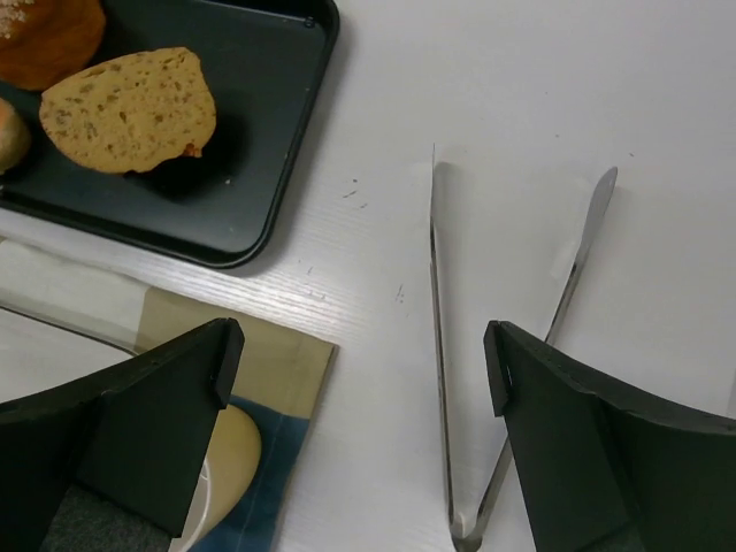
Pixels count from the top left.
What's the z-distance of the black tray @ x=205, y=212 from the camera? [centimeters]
The camera is 36.1 cm from the black tray @ x=205, y=212.
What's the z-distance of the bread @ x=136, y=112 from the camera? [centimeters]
The camera is 31.7 cm from the bread @ x=136, y=112.
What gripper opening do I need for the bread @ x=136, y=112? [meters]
Close to 0.078 m.
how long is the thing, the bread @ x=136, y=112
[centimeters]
11.0 cm, roughly.
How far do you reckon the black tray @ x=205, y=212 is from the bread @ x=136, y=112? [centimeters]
The distance is about 8.5 cm.
